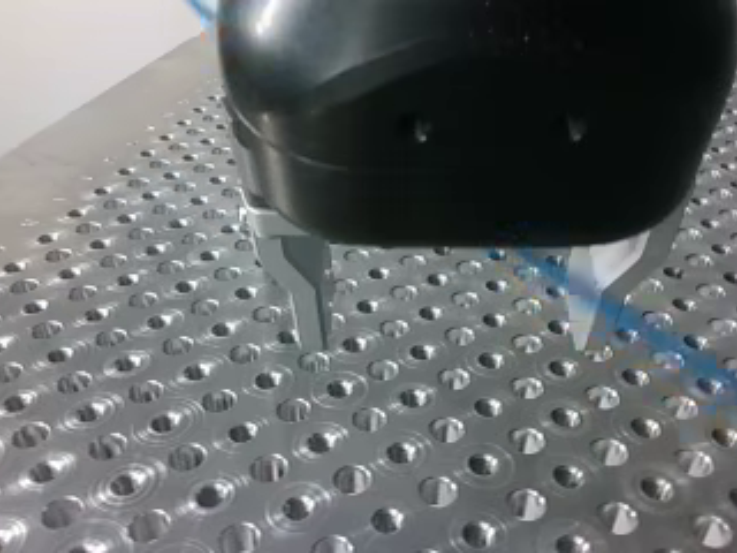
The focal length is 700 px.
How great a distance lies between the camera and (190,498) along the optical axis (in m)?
0.158

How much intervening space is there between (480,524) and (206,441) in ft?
0.228

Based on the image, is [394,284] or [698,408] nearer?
[698,408]

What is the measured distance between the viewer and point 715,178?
0.304 meters

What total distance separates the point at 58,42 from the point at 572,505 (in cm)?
133.3

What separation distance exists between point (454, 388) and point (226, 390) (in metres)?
0.062

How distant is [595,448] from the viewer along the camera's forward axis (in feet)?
0.558

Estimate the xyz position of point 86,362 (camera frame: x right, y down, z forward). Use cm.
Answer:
(-7.8, 2.4, 19.9)

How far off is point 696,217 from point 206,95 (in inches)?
10.27

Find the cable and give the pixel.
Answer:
(708, 362)

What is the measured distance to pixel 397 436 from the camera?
174 millimetres

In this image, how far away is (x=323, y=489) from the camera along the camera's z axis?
0.160 metres

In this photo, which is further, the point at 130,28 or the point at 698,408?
the point at 130,28

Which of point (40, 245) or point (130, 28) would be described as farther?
point (130, 28)

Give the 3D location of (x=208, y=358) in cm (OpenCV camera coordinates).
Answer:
(-4.5, 2.3, 20.1)

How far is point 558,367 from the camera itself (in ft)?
0.647

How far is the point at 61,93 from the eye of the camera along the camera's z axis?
1317 mm

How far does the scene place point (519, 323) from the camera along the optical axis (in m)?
0.214
